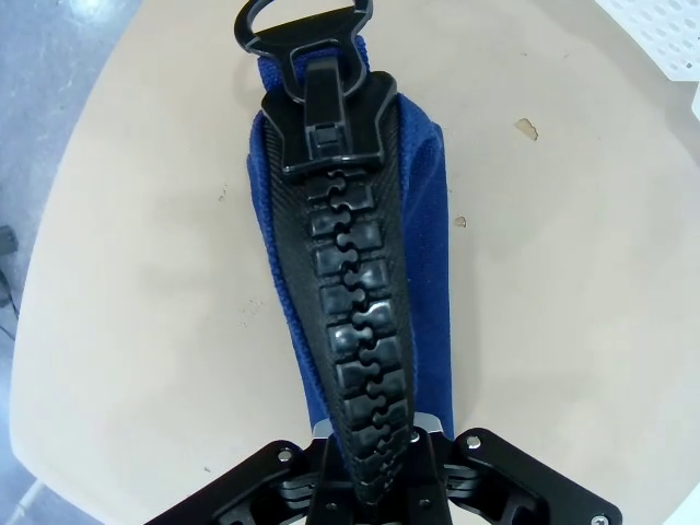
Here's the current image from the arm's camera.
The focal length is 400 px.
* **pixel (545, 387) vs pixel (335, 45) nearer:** pixel (335, 45)
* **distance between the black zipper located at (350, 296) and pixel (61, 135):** 1.310 m
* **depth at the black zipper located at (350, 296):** 0.079 m
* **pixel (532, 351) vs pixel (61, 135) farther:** pixel (61, 135)
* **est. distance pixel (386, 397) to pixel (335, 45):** 0.087 m
